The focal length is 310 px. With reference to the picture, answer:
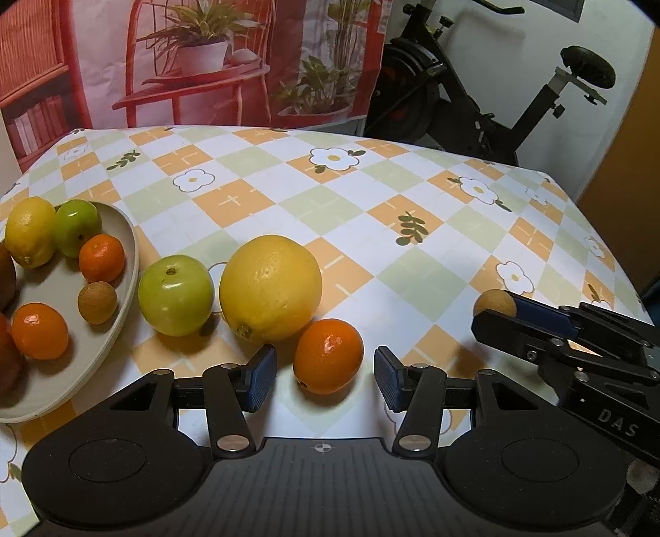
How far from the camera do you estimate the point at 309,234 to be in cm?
24.6

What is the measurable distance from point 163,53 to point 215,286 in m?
0.700

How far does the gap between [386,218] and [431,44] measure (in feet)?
3.609

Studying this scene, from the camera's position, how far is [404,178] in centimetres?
32.4

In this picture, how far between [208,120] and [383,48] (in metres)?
0.794

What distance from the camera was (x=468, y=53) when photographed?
98.8cm

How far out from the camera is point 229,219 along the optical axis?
247 mm

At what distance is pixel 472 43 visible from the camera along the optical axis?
949mm

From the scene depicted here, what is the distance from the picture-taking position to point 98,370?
5.89 inches

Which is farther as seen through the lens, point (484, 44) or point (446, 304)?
point (484, 44)

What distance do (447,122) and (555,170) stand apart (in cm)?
52.8

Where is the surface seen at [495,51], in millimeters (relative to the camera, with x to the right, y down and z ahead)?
(735, -972, 892)

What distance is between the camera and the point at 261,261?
153 millimetres

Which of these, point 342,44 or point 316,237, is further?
point 342,44

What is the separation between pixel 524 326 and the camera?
0.128 metres

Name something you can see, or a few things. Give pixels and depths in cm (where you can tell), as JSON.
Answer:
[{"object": "lemon", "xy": [30, 231]}, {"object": "exercise bike", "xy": [472, 105], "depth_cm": 81.2}, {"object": "big yellow citrus", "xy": [270, 286], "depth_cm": 15.0}, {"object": "small orange mandarin", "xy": [328, 355], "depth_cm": 14.1}, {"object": "green apple", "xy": [175, 293], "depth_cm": 15.2}, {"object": "beige plate", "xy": [124, 297]}]

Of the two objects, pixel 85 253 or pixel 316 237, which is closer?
pixel 85 253

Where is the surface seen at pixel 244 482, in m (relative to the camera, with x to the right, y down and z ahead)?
(-0.015, 0.037, 0.047)
